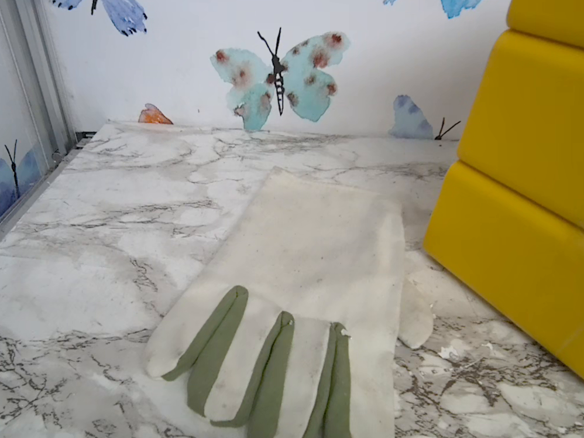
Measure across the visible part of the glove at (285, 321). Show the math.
Actual size ≈ 14.2 cm
Edges: (168, 312), (397, 330)
Size in the image = √((397 - 168)² + (330 - 312)²) = 230 px
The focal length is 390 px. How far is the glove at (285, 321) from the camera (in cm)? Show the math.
Distance from the camera = focal length × actual size / size in the image = 390 × 14.2 / 230 = 24.1 cm
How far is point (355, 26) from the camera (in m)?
0.421
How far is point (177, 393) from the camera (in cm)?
22.0
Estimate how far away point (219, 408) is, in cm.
20.3
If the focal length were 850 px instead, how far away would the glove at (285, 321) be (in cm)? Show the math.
Distance from the camera = focal length × actual size / size in the image = 850 × 14.2 / 230 = 52.5 cm
